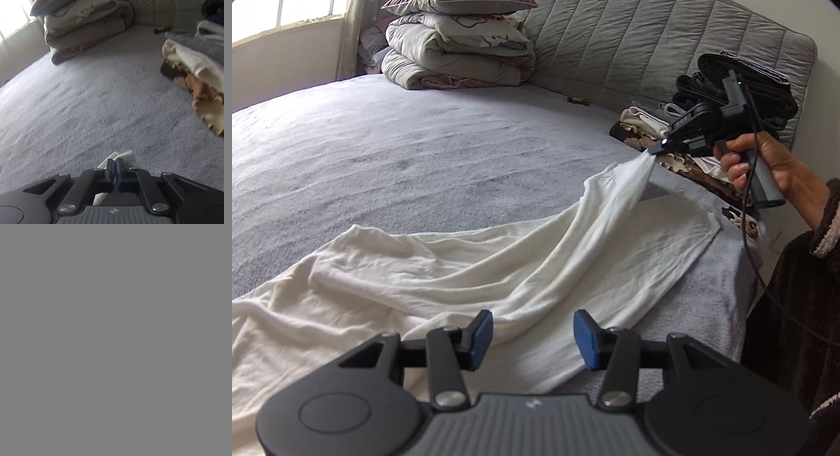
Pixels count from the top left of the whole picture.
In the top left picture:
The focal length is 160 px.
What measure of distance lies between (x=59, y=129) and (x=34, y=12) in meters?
0.639

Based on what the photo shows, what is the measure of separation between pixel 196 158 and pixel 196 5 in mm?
562

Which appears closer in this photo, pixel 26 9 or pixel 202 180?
pixel 202 180

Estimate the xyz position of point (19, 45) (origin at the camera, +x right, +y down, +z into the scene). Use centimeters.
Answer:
(-144.2, -107.8, 202.3)

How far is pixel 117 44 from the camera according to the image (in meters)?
0.680

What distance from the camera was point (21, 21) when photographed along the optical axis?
1.937m

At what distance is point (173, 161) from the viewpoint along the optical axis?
20.0 cm

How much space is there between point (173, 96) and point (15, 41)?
8.486 ft

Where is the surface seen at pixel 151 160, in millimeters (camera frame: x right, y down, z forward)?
(58, 70, 215)

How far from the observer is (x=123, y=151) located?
247 mm

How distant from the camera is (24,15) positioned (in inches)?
75.56

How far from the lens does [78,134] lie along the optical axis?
0.322m

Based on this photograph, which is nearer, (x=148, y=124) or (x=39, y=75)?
(x=148, y=124)

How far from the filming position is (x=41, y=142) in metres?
0.354

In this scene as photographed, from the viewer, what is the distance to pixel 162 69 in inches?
13.70

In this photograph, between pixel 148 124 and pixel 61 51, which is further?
pixel 61 51

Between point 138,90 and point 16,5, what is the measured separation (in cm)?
273.4
